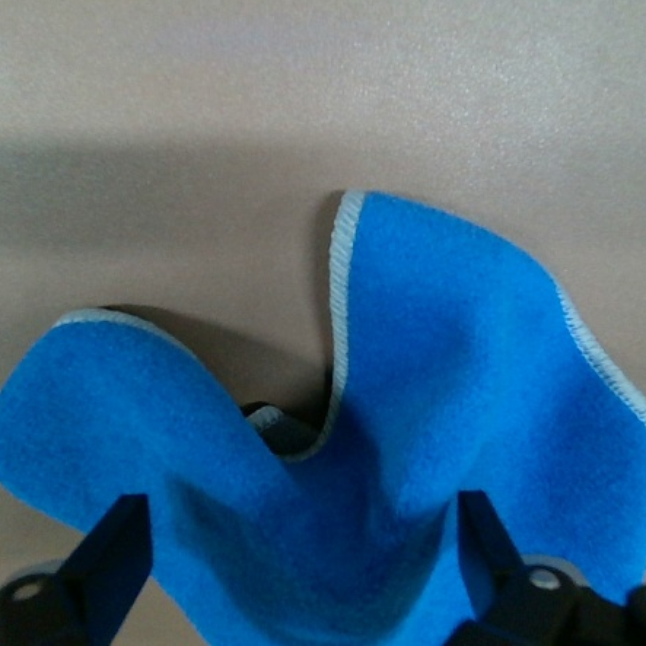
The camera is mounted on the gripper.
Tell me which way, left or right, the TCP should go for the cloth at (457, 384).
Right.
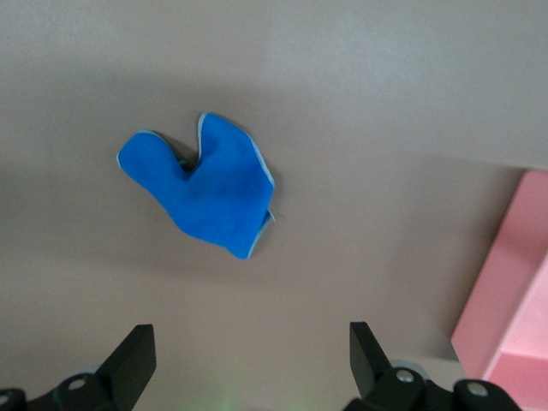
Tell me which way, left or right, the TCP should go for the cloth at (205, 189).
Left.
